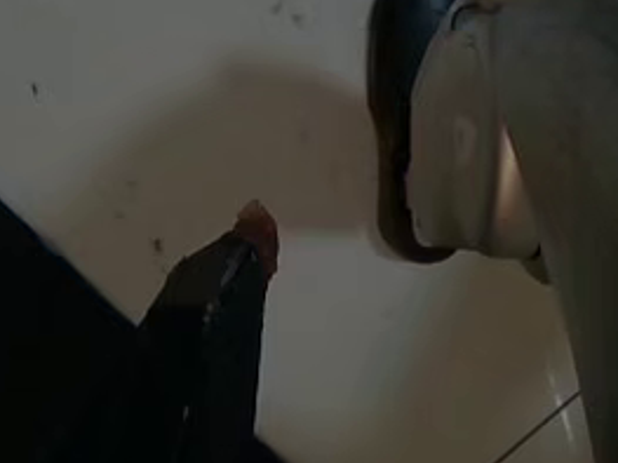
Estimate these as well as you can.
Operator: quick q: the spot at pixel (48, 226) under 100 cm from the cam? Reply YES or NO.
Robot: YES.
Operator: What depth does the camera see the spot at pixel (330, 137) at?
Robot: Approximately 58.9 cm.
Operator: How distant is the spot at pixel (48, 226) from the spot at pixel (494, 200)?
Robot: Approximately 31.2 cm.
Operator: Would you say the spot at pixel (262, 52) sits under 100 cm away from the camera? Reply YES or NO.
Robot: YES.
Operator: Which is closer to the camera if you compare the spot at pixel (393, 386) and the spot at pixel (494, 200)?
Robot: The spot at pixel (494, 200).
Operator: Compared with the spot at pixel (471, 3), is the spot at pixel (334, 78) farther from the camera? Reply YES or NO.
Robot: YES.
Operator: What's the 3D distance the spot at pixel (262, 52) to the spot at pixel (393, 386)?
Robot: Approximately 23.7 cm.
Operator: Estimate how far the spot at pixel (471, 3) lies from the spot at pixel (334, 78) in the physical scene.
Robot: Approximately 13.0 cm.
